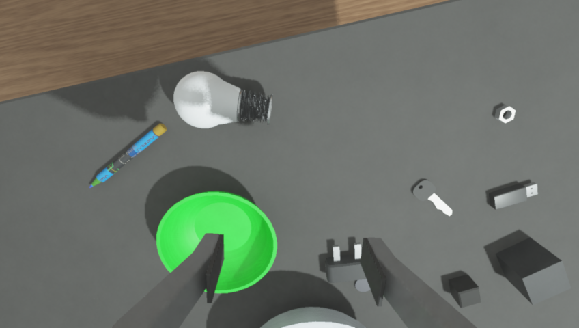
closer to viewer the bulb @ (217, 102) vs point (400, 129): the bulb @ (217, 102)
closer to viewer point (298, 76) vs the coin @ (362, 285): point (298, 76)
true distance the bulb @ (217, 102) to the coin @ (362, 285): 0.251 metres
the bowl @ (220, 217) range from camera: 0.301 metres
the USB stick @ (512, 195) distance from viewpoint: 0.299 metres
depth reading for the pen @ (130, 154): 0.270 metres
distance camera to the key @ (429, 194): 0.302 metres
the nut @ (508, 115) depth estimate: 0.277 metres
